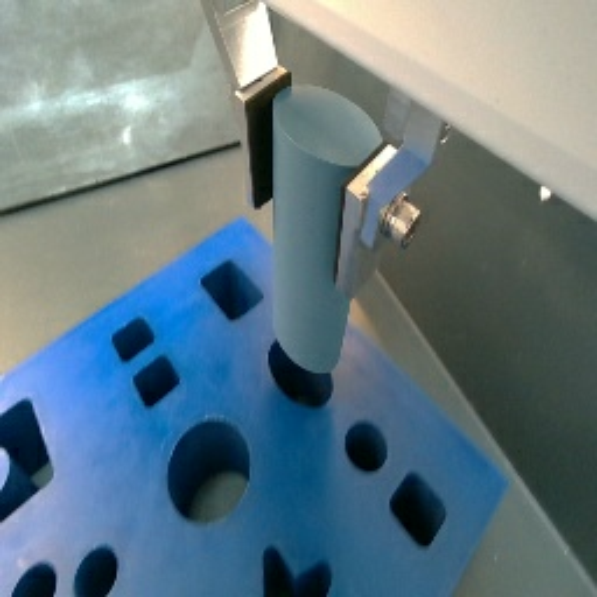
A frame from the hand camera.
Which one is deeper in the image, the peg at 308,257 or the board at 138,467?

Farther: the board

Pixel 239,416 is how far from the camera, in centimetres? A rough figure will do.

20 centimetres.

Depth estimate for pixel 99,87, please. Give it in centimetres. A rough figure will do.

Close to 42 centimetres.

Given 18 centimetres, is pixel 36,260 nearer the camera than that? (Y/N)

N

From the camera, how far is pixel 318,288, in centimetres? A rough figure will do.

It's 15 centimetres away.

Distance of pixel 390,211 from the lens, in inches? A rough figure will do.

Roughly 4 inches from the viewpoint.

